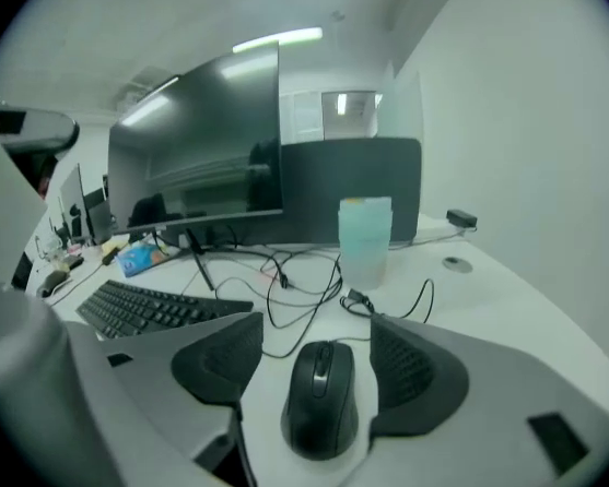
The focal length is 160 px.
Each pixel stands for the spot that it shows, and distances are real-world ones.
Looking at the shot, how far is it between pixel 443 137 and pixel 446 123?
0.14 metres

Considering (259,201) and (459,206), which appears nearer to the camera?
(259,201)

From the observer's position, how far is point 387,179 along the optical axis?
345 millimetres

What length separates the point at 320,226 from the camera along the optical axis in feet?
1.42

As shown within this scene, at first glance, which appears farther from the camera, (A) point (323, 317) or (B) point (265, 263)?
(B) point (265, 263)

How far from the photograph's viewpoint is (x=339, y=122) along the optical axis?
2.79 m

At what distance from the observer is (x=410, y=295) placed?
0.883 feet

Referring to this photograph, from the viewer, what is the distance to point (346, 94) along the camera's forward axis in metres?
2.33

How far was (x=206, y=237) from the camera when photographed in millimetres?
526

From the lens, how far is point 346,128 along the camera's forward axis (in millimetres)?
2858

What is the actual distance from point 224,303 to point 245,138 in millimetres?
314

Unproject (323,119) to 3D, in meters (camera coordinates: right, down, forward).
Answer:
(0.309, -2.212, 2.503)

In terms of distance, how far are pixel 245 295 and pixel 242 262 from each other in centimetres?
13.7

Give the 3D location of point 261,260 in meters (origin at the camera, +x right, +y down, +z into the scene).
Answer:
(-0.113, 0.045, 0.435)

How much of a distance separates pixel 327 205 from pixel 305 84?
3343 millimetres

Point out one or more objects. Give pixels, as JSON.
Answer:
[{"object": "black mouse", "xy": [320, 400]}, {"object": "keyboard", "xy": [153, 307]}]

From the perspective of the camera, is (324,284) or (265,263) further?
(265,263)

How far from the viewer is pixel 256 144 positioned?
29.4 centimetres
